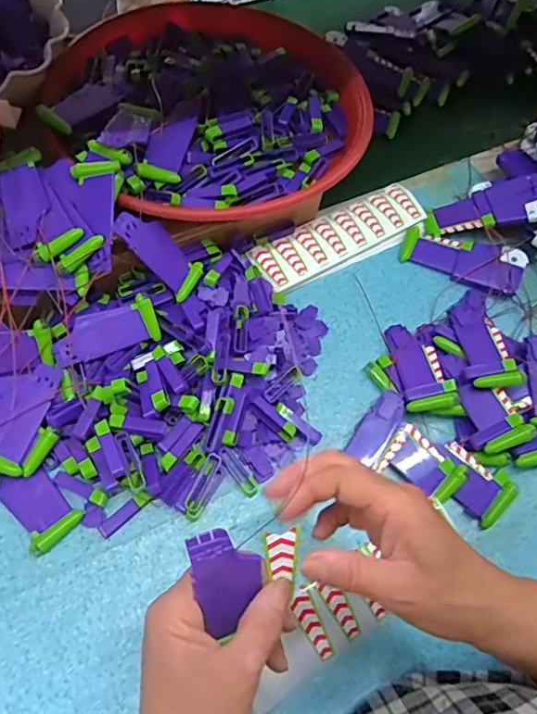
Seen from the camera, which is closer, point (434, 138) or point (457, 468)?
point (457, 468)

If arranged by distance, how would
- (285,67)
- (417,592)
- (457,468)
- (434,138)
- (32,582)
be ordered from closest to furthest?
(417,592), (32,582), (457,468), (285,67), (434,138)

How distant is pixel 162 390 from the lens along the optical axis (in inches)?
16.22

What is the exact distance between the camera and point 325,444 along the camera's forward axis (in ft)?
1.48

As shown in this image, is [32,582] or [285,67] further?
[285,67]

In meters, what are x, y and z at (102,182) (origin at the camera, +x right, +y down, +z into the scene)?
(-0.137, -0.143, 0.413)

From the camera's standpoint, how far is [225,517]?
1.349ft

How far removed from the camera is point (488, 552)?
16.68 inches

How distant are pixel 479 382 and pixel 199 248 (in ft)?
0.88

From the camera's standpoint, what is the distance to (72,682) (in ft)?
1.16

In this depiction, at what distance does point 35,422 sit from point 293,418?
8.23 inches

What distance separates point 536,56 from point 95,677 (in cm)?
83.9

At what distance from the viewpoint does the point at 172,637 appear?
0.27m

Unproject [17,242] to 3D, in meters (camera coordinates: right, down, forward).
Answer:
(-0.199, -0.091, 0.396)

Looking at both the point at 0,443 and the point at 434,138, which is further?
the point at 434,138

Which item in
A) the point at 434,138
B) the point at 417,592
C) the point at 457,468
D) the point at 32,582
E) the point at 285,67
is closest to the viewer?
the point at 417,592

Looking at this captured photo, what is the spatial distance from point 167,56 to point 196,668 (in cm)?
54.7

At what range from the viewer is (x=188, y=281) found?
45.8 cm

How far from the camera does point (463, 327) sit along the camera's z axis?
483 millimetres

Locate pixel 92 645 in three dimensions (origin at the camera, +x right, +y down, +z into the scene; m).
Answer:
(-0.125, 0.203, 0.364)

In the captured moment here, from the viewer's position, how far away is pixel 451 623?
271 millimetres

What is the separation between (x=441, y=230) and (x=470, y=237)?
0.098 ft

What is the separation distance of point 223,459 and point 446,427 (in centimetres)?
19.7
